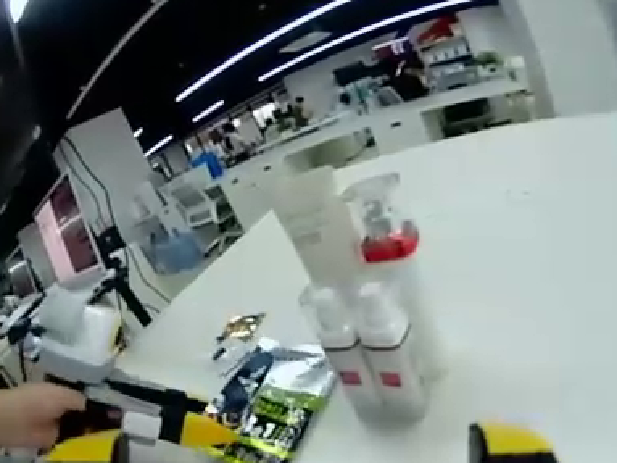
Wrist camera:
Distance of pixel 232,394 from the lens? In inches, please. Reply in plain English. Pixel 232,394 sits 12.3 inches from the camera.
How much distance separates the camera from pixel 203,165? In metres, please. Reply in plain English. Pixel 203,165 lies at roughly 3.722 metres from the camera.
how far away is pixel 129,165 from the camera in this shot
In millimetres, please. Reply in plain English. Seen from the camera, pixel 129,165 lies at a depth of 4435 millimetres.
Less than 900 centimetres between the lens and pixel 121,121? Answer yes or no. yes
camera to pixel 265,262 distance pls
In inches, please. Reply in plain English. Pixel 265,262 lies at roughly 26.3 inches from the camera.
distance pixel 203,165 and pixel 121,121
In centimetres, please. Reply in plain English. Pixel 203,165 and pixel 121,121 are 209.2 centimetres apart.
